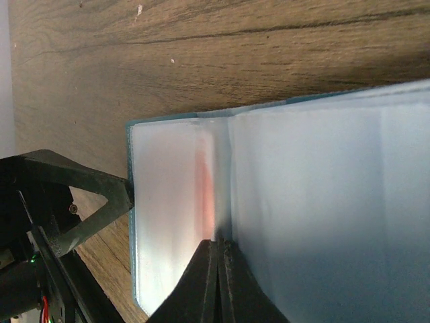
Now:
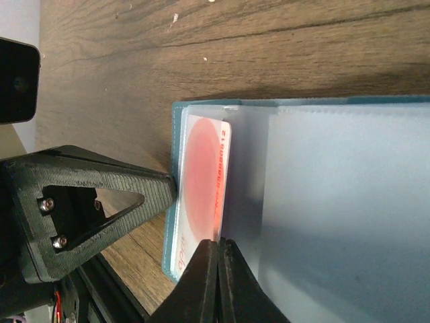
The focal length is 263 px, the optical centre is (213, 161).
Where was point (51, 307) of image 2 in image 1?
[39, 311]
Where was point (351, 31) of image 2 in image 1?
[336, 37]
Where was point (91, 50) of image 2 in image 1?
[58, 42]
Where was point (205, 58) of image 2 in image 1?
[172, 60]
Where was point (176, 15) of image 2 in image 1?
[140, 6]
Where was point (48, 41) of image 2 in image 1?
[17, 29]
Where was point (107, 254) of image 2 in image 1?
[89, 263]
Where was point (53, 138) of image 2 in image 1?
[31, 135]
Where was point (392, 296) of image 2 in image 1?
out of view
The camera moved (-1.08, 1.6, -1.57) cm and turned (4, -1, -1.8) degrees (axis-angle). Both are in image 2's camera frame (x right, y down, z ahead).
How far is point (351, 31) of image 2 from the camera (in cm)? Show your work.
Same point in image 1: (336, 37)
Lens distortion: small
Without the rotation = (336, 37) rotated by (-4, 1, 1.8) degrees = (341, 62)
Parallax in y = 62 - 31 = 31 px
Pixels from centre = 62 - 161 = -99 px
Depth = (focal length × move down - pixels from centre × move ahead) / parallax = (263 × 1.6 - (-99) × (-1.57)) / 31 = (420.8 - 155.43) / 31 = 265.37 / 31 = 8.6 cm
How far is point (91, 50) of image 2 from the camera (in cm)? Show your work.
Same point in image 1: (58, 42)
Lens distortion: small
Without the rotation = (58, 42) rotated by (-4, 1, 1.8) degrees = (72, 60)
Parallax in x = 72 - 91 = -19 px
Pixels from centre = 72 - 213 = -141 px
Depth = (focal length × move right - pixels from centre × move ahead) / parallax = (263 × (-1.08) - (-141) × (-1.57)) / (-19) = (-284.04 - 221.37) / (-19) = -505.41 / (-19) = 26.6 cm
